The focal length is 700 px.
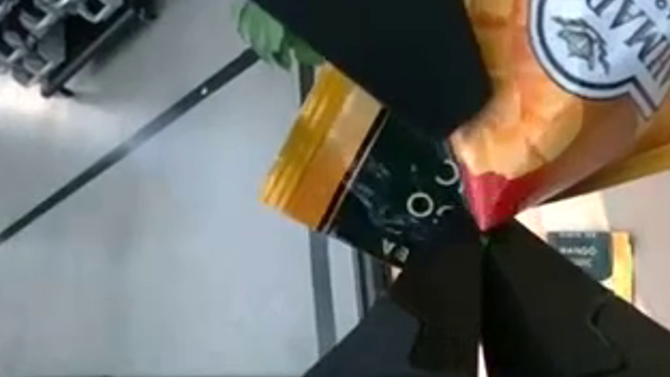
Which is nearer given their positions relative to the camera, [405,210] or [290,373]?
[405,210]

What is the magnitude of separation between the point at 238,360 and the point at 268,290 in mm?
232

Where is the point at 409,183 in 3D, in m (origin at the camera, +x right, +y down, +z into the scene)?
(0.012, -0.001, 0.106)

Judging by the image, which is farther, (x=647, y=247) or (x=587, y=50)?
(x=647, y=247)

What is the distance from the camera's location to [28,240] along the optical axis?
354.8 cm

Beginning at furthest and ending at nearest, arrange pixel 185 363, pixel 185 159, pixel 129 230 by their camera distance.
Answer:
pixel 129 230
pixel 185 159
pixel 185 363

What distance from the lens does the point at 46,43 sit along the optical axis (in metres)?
3.128

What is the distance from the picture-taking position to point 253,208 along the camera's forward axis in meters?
2.179

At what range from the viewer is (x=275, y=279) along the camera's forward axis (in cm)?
203.7

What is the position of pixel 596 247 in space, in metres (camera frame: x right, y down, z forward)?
(0.147, 0.033, 0.379)

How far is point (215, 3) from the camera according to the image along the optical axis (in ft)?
8.493

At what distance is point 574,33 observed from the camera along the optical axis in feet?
0.286

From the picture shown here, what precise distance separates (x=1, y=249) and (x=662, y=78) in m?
4.156

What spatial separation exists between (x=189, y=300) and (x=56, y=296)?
1.096m

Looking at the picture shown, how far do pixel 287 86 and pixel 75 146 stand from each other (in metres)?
1.584

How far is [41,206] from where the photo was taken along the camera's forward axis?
3525mm

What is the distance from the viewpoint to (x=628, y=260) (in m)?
0.365

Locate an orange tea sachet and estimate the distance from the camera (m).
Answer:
(626,56), 0.087 m
